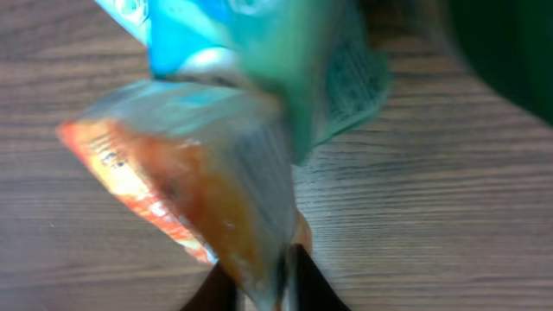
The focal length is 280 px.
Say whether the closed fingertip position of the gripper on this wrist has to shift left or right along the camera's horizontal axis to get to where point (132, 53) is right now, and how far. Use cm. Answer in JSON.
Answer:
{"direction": "left", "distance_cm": 6.2}

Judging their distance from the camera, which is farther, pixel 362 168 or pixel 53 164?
pixel 53 164

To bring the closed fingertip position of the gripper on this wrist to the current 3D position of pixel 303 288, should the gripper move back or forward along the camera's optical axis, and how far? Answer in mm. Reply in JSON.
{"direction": "back", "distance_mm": 31}

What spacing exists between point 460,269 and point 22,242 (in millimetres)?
322

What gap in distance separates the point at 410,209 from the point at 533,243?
0.072 meters

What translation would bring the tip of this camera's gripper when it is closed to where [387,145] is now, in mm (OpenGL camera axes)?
(54, 39, -38)

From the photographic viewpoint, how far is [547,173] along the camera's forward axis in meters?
0.130

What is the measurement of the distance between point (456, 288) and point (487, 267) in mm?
26

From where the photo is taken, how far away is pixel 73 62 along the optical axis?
12.9 centimetres

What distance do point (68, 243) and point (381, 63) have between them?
25.0cm

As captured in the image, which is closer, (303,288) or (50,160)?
(303,288)

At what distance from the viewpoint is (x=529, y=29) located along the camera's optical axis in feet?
0.328

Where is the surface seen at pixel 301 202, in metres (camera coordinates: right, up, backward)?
(0.016, -0.027, -0.159)

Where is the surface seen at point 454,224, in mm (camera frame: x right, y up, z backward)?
(100, -39, -154)

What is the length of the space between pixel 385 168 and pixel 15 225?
0.265 metres

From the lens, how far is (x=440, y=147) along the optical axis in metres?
0.130

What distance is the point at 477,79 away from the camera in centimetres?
11.1

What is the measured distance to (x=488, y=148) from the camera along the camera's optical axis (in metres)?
0.127

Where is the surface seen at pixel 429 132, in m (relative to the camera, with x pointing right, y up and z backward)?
(0.070, 0.010, -0.126)

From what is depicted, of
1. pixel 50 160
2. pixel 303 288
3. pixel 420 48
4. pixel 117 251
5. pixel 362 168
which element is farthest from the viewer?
pixel 117 251

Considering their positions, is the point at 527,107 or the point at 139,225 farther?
the point at 139,225

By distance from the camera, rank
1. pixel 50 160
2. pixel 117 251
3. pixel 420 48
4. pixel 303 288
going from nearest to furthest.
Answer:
1. pixel 303 288
2. pixel 420 48
3. pixel 50 160
4. pixel 117 251

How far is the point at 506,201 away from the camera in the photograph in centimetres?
14.1

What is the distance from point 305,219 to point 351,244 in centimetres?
3.5

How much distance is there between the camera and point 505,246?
0.159m

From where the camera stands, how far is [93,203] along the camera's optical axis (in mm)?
183

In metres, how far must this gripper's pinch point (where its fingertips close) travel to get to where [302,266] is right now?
0.023
